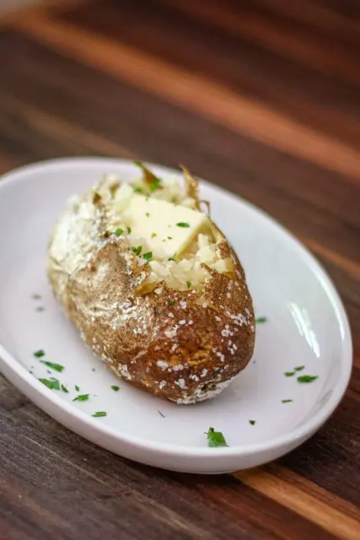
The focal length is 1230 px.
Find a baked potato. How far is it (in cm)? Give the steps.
Position in the image: (153, 286)
Opposite edges: (91, 190), (221, 391)
Apparent size = √((221 - 91)² + (391 - 190)²) = 239 px
Physical size ≈ 9.3 cm
Depth = focal length × physical size / apparent size = 1230 × 9.3 / 239 = 47.9 cm
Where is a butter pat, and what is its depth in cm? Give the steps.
Position in the image: (164, 224)
Opposite edges: (123, 213), (209, 231)
Apparent size = √((209 - 123)² + (231 - 213)²) = 88 px
Physical size ≈ 3.5 cm
Depth = focal length × physical size / apparent size = 1230 × 3.5 / 88 = 48.9 cm
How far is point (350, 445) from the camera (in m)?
0.481
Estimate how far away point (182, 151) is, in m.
0.652
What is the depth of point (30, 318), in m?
0.510
